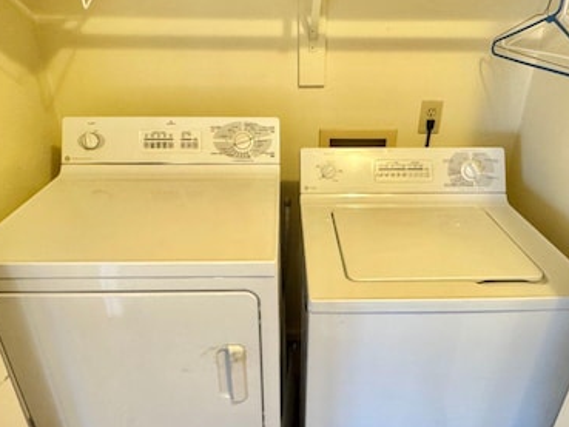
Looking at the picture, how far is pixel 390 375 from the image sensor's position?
3.84 feet

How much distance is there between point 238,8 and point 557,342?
141cm

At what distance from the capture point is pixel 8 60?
1497mm

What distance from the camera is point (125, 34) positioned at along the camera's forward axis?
1632mm

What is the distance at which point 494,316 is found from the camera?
3.60ft

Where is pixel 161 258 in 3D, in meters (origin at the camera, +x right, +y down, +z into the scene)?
(-0.29, 0.10, 1.09)

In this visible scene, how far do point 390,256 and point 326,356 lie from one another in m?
0.32

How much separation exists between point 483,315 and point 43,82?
64.0 inches

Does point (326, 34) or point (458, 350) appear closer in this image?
point (458, 350)

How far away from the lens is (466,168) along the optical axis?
158 cm

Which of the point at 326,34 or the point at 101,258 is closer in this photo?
the point at 101,258

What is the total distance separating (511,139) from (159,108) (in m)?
1.37

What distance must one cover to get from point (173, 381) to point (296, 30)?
120 cm

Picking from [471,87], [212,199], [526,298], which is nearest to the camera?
[526,298]

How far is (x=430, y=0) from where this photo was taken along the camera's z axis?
5.19 ft

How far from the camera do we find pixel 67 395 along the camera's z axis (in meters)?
1.24

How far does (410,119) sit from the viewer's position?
5.84 feet

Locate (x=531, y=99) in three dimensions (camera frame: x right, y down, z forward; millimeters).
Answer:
(920, -424, 1695)

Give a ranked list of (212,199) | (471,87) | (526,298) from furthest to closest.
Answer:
(471,87) → (212,199) → (526,298)

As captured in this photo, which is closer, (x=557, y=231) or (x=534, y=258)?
(x=534, y=258)

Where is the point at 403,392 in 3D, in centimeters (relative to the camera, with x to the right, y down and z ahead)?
(31, 47, 120)

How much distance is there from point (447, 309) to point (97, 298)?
32.6 inches
